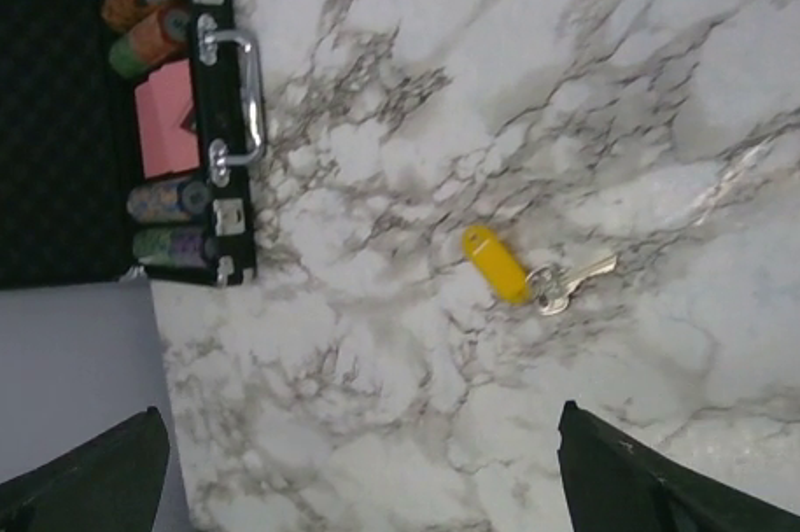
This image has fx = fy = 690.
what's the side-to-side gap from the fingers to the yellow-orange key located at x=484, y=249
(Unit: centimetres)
5.7 cm right
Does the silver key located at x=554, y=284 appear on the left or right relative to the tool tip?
Right
